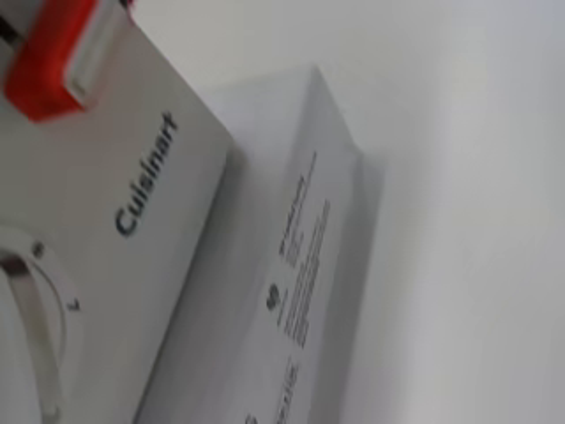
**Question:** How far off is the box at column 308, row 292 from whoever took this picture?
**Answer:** 20.5 cm

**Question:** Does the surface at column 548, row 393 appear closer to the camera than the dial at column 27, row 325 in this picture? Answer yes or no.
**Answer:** no

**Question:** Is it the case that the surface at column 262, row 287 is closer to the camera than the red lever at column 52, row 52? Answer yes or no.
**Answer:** no

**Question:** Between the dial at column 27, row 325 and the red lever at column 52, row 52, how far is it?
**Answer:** 6.7 cm

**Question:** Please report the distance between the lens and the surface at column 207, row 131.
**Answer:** 19.9 cm

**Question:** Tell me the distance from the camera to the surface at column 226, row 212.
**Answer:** 19.6 cm

